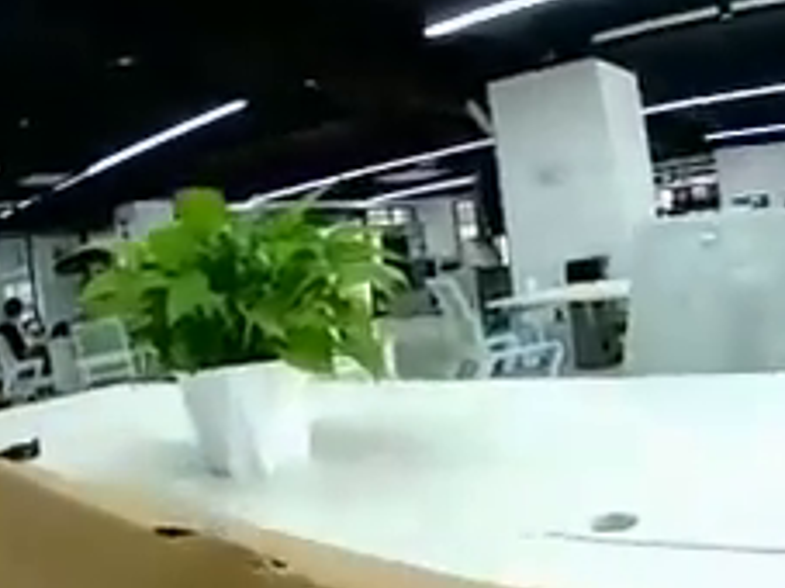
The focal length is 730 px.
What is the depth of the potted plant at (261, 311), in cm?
83.3
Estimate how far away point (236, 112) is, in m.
5.053
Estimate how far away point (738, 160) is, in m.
5.197
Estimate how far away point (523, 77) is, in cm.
509.0
